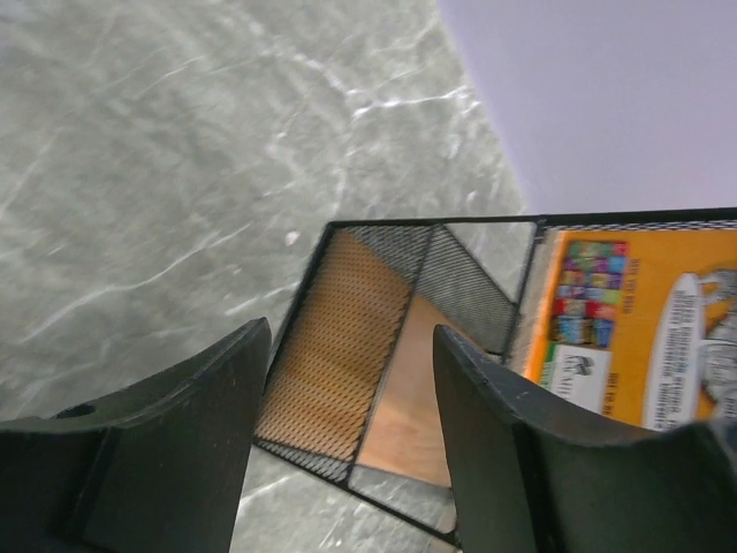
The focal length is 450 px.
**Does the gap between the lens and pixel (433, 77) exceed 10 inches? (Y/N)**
Y

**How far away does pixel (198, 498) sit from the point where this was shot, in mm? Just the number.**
91

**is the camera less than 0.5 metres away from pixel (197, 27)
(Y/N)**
Y

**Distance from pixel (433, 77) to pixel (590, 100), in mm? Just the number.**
167

